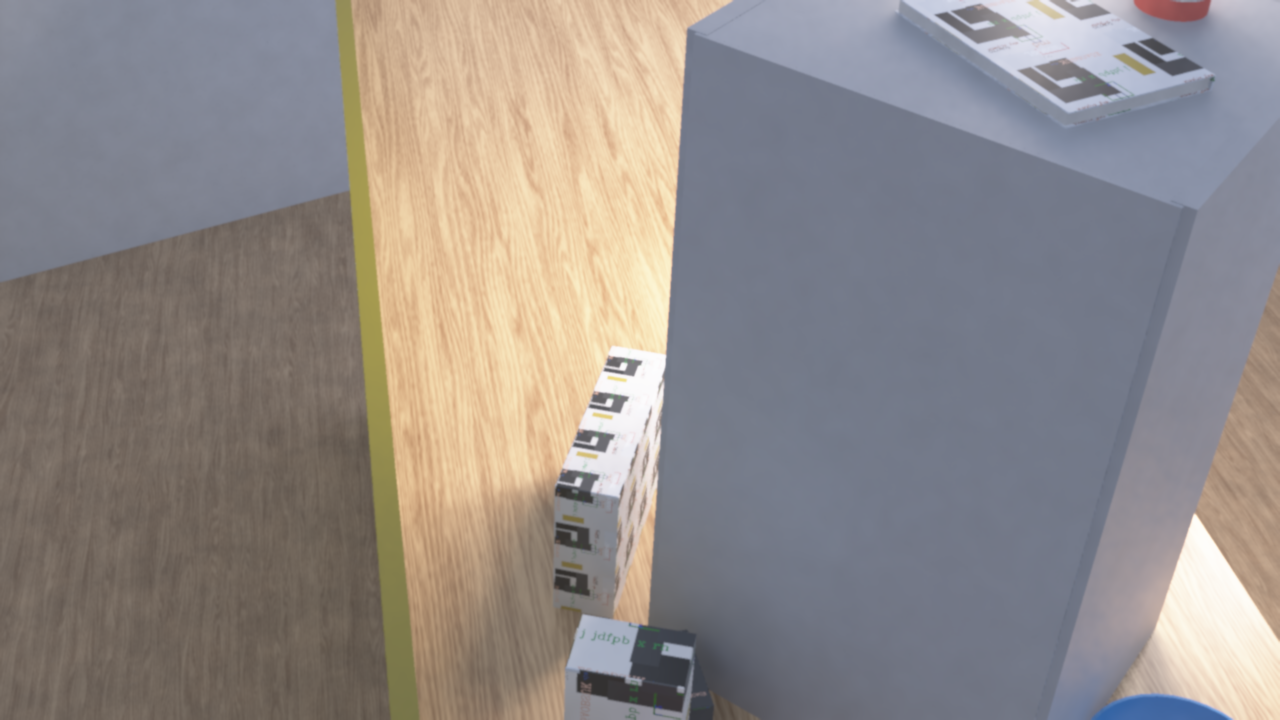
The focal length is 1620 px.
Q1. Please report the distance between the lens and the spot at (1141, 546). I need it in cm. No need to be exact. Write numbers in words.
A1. one hundred twenty-six centimetres

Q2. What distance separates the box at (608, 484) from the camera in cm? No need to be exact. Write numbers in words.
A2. one hundred forty-three centimetres

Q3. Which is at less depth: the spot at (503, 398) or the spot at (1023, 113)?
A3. the spot at (1023, 113)

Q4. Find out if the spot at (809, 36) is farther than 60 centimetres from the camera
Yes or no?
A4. yes

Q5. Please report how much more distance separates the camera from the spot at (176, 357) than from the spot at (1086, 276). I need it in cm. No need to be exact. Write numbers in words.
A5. two hundred nineteen centimetres

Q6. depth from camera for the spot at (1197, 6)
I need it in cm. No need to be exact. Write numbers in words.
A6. one hundred fourteen centimetres

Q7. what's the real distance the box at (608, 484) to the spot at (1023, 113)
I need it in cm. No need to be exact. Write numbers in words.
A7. fifty-five centimetres

